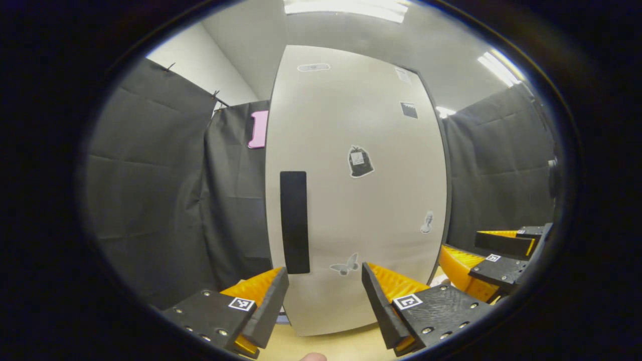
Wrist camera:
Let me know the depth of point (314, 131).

17.8 cm from the camera.

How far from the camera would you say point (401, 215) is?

Its depth is about 18.4 cm.

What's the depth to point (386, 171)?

Around 18.4 cm.

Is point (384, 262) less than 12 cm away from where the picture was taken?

no

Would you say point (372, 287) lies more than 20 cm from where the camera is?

no

